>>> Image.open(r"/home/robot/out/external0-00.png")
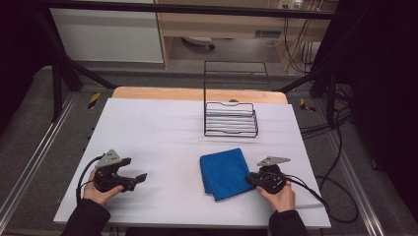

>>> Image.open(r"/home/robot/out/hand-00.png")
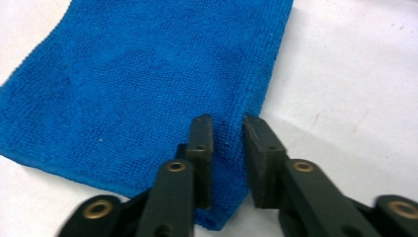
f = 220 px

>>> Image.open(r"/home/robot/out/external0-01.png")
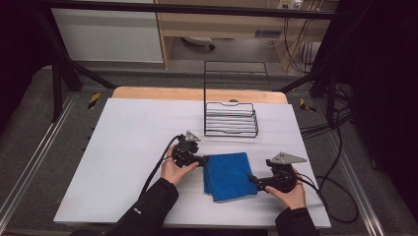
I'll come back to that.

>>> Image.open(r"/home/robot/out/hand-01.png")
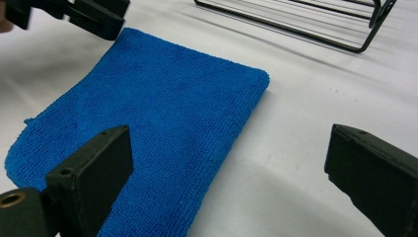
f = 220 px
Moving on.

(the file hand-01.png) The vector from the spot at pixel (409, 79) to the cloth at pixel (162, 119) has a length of 19 centimeters.
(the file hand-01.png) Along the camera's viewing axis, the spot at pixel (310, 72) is 18 centimeters out.
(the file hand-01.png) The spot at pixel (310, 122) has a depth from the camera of 16 centimeters.
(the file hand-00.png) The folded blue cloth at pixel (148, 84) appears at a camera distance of 12 centimeters.
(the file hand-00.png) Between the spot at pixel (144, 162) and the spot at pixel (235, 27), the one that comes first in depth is the spot at pixel (144, 162).
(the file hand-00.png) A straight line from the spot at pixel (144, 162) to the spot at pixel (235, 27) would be 9 centimeters long.
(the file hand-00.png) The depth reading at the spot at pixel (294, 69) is 13 centimeters.
